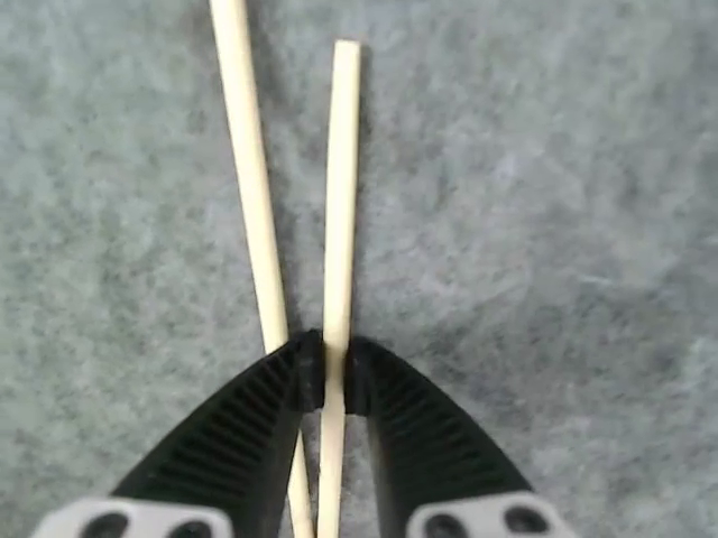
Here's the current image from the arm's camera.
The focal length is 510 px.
point x=349, y=155 z-depth	10.4 centimeters
depth of point x=359, y=520	15.6 centimeters
sensor-to-point x=237, y=224 distance	11.2 centimeters
point x=666, y=363 depth (from camera)	13.0 centimeters
point x=552, y=284 depth value	12.0 centimeters
